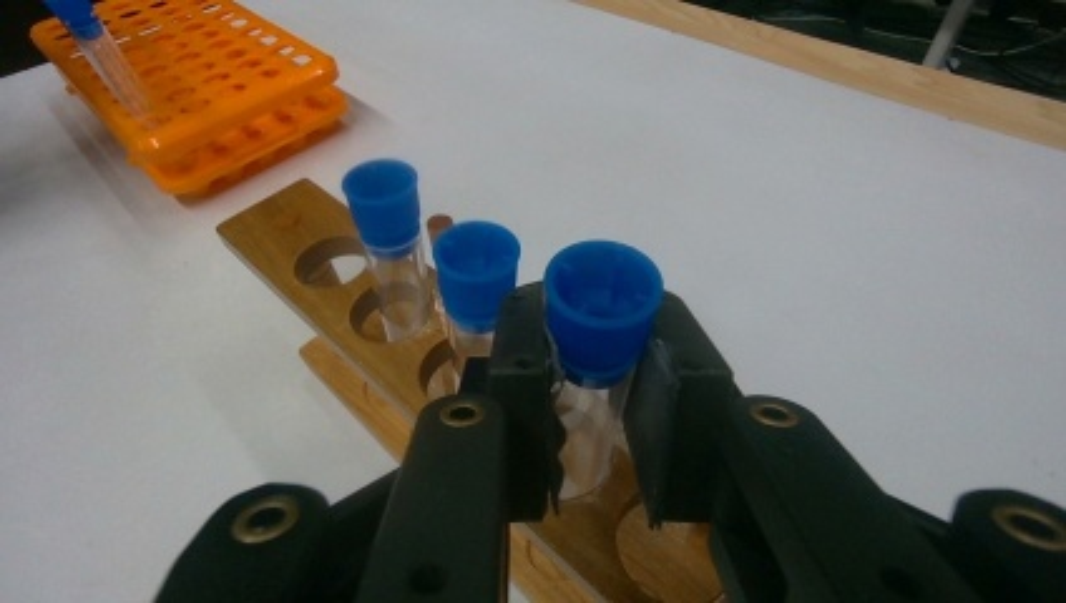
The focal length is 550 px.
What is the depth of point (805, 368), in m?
0.224
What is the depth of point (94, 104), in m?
0.324
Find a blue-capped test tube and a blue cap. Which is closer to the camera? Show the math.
Blue-capped test tube: at (378, 184), depth ≈ 12.3 cm
Blue cap: at (476, 247), depth ≈ 8.9 cm
Compare the depths: 8.9 < 12.3
Closer: blue cap
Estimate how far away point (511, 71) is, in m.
0.405
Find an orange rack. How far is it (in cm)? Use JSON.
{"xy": [245, 99], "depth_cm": 31.1}
